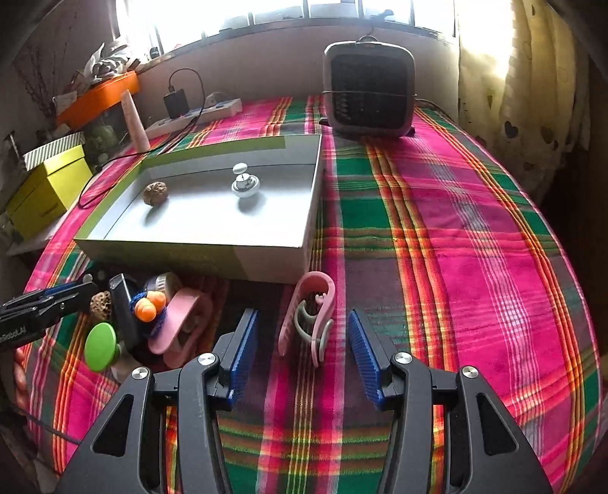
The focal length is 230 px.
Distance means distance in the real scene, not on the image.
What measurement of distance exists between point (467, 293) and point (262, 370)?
5.34 inches

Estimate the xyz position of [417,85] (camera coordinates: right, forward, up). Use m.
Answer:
(0.302, 0.439, 0.446)

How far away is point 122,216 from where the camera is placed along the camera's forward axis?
0.718 ft

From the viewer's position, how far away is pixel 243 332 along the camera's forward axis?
93mm

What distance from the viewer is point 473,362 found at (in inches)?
3.83

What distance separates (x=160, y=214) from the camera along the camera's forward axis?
0.207 metres

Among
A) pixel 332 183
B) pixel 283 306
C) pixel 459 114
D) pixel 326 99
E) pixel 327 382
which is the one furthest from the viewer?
pixel 459 114

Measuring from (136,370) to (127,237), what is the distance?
188 mm

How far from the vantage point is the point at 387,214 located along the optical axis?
0.177m

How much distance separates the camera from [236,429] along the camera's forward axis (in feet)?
0.299

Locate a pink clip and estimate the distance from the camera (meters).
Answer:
(309, 315), 0.123 meters

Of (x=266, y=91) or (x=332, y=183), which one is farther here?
(x=266, y=91)

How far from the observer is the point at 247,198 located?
8.00 inches

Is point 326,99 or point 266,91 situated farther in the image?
point 266,91

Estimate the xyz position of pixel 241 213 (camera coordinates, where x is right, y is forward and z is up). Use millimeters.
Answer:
(-52, 191, 35)

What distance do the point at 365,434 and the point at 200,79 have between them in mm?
746

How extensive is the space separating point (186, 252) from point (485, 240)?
0.732ft

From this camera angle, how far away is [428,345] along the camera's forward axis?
11.0 centimetres
